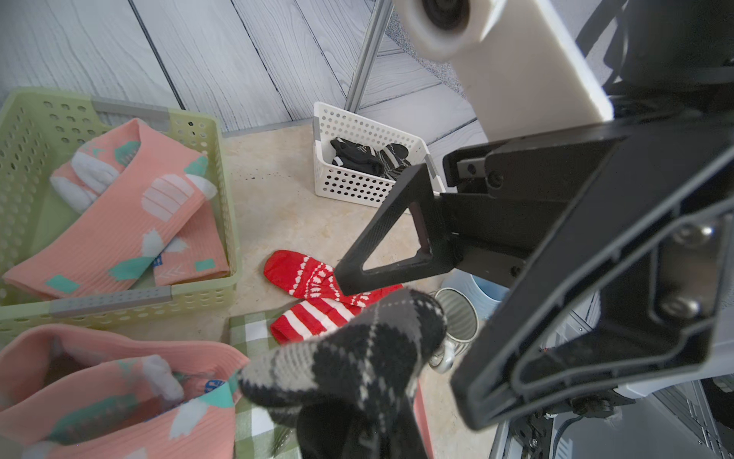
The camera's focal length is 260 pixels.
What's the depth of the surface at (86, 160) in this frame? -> 295 millimeters
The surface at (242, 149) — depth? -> 513 millimeters
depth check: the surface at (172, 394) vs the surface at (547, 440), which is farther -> the surface at (547, 440)
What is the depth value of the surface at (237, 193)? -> 450 millimeters
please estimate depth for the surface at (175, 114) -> 385 millimeters
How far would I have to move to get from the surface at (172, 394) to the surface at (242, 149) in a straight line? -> 417 millimeters
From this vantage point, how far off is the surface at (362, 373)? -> 71 millimeters
